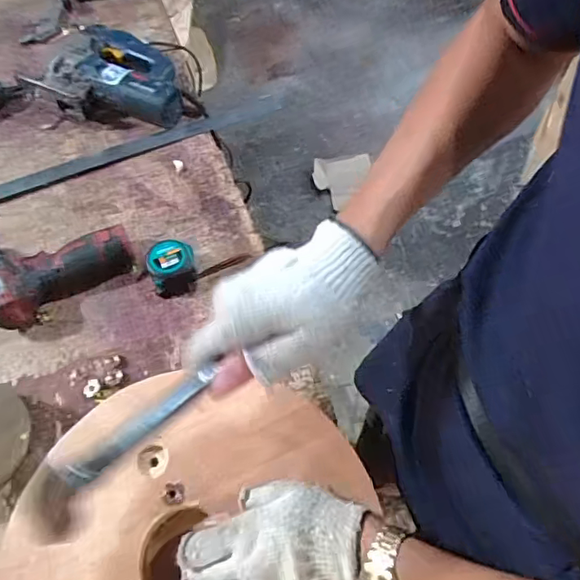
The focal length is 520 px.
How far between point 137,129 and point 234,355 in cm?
59.0

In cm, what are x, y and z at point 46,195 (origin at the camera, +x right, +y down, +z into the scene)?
(-36.5, -14.1, 75.3)

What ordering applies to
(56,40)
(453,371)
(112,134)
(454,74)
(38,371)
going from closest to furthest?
(454,74) < (453,371) < (38,371) < (112,134) < (56,40)

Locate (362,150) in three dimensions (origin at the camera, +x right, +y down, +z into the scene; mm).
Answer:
(234, -451, 1647)

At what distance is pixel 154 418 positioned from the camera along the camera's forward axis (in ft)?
1.640

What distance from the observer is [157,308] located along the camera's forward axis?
0.669 m

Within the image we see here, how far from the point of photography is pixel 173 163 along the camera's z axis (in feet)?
2.504

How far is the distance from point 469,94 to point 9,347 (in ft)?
1.964

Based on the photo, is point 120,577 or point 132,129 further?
point 132,129

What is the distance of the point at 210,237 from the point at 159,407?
0.278 m

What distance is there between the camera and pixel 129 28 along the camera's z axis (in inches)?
36.24

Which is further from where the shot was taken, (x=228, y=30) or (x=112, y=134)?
(x=228, y=30)

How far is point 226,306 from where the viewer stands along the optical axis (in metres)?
0.345

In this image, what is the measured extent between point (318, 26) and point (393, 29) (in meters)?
0.285

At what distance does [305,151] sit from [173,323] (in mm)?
1141

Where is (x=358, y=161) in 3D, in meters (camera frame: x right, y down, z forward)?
(0.214, -0.407, 1.618)

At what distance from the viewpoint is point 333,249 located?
353 millimetres

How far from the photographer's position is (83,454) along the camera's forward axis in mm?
478

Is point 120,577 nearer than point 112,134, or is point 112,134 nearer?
point 120,577

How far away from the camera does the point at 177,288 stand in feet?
2.224

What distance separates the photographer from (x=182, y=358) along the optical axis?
0.640 m

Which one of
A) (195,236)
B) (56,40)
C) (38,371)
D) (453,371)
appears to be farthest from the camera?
(56,40)

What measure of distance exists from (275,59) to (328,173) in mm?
563
